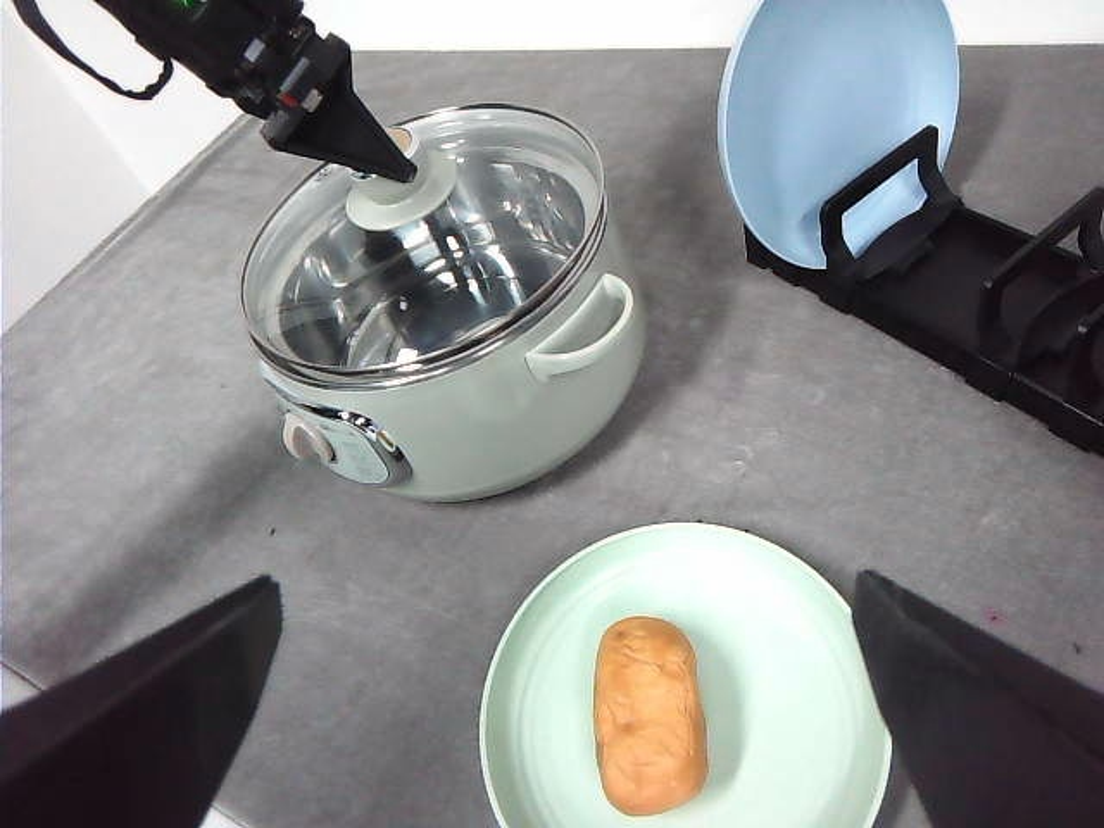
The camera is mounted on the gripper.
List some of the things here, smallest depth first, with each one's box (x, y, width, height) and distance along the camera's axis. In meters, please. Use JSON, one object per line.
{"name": "bread roll", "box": [593, 618, 114, 198], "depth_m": 0.351}
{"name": "light green plate", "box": [480, 524, 410, 304], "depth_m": 0.378}
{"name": "black dish rack", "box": [745, 126, 359, 328], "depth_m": 0.487}
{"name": "light blue plate", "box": [718, 0, 241, 269], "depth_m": 0.518}
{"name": "white electric pot", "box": [243, 105, 400, 395], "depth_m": 0.596}

